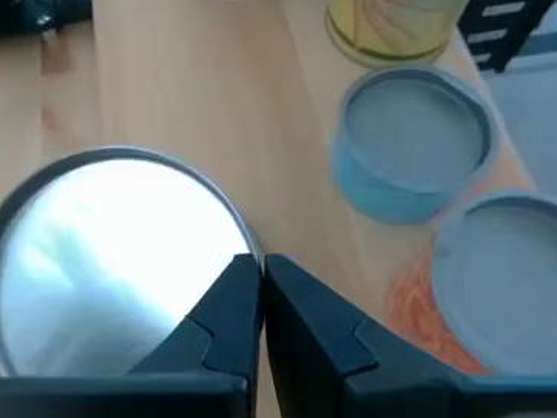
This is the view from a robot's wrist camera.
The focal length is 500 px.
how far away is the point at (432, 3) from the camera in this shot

Somewhere near 22.4 centimeters.

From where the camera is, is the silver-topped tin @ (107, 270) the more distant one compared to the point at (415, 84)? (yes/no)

No

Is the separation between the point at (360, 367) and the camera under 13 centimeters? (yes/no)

Yes

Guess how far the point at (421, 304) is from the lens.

Depth: 17.1 centimeters.

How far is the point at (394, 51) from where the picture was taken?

Maybe 24.9 centimeters.

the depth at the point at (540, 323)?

Roughly 16.2 centimeters from the viewpoint.

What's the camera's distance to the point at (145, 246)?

It's 13.2 centimeters away.

